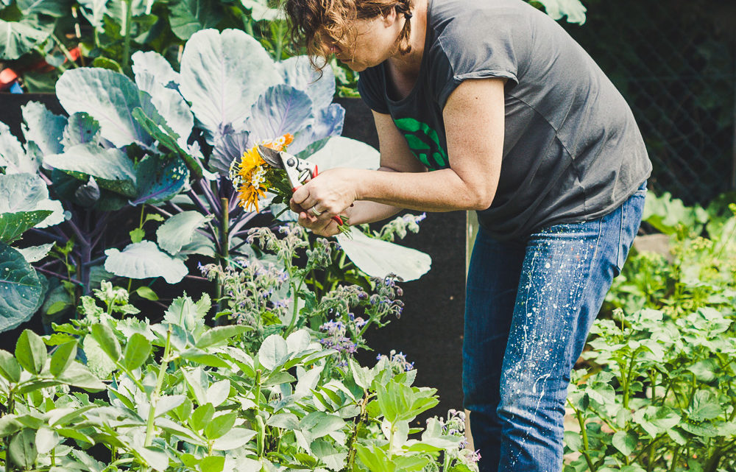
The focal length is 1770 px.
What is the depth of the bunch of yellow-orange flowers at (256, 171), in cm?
350.4
